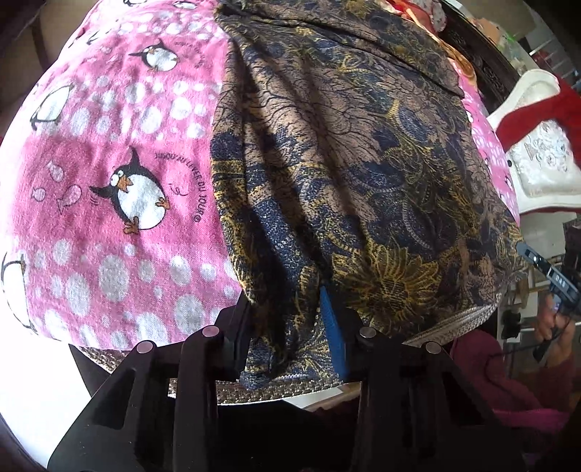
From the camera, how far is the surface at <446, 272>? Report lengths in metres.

The depth is 0.160 metres.

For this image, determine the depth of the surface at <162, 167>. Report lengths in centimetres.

I'd estimate 11.9 centimetres.

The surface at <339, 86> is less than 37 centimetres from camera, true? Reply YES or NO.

YES

